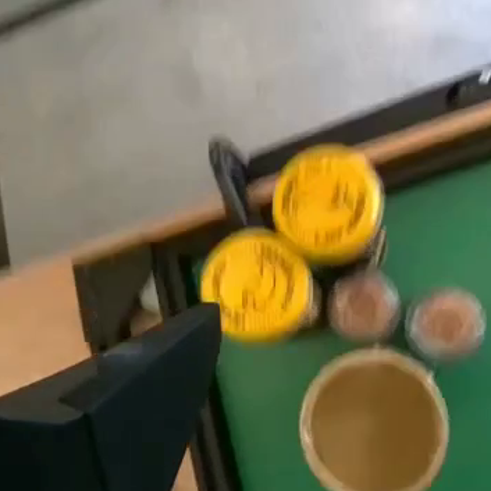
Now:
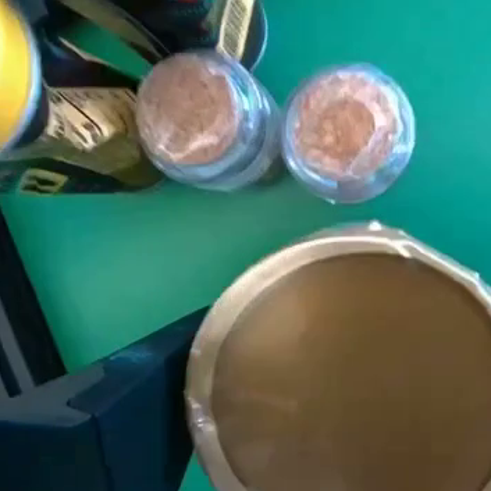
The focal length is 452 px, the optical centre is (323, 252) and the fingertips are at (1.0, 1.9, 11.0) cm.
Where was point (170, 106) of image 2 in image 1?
[353, 303]
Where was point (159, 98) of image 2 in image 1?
[347, 298]
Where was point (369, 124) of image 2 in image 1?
[461, 322]
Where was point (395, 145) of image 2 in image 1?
[475, 332]
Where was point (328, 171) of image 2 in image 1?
[438, 345]
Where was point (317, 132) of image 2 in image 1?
[432, 324]
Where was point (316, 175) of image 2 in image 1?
[430, 346]
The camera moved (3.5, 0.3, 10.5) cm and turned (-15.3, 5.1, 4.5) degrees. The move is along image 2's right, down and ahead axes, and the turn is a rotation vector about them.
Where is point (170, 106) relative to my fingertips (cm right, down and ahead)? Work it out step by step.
Same point in image 1: (353, 303)
Lens distortion: small
Without the rotation = (353, 303) rotated by (15.3, -5.1, -4.5) degrees = (312, 181)
Disparity in x = 312 − 170 = 142 px
Pixels from centre = 312 − 323 = -11 px
Depth = (focal length × move right − pixels from centre × move ahead) ÷ disparity = (452 × 3.5 − (-11) × 10.5) ÷ 142 = (1582 − (-115.5)) ÷ 142 = 1697.5 ÷ 142 = 12.0 cm
Right of the camera = (x − centre x) × depth ÷ focal length = (170 − 323) × 12.0 ÷ 452 = -4.1 cm
Down from the camera = (y − centre y) × depth ÷ focal length = (106 − 252) × 12.0 ÷ 452 = -3.9 cm
Offset = (right, down, depth) − fingertips = (-4.1, -3.9, 12.0) − (1.0, 1.9, 11.0) = (-5.1, -5.8, 1.0) cm
Is that point where the fingertips would close? no
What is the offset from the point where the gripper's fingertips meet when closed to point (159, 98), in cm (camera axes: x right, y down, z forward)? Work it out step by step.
Same point in image 1: (347, 298)
Lens distortion: small
Without the rotation = (347, 298) rotated by (15.3, -5.1, -4.5) degrees = (305, 176)
Disparity in x = 305 − 159 = 146 px
Pixels from centre = 305 − 323 = -18 px
Depth = (focal length × move right − pixels from centre × move ahead) ÷ disparity = (452 × 3.5 − (-18) × 10.5) ÷ 146 = (1582 − (-189)) ÷ 146 = 1771 ÷ 146 = 12.1 cm
Right of the camera = (x − centre x) × depth ÷ focal length = (159 − 323) × 12.1 ÷ 452 = -4.4 cm
Down from the camera = (y − centre y) × depth ÷ focal length = (98 − 252) × 12.1 ÷ 452 = -4.1 cm
Offset = (right, down, depth) − fingertips = (-4.4, -4.1, 12.1) − (1.0, 1.9, 11.0) = (-5.4, -6.0, 1.1) cm
Is that point where the fingertips would close? no
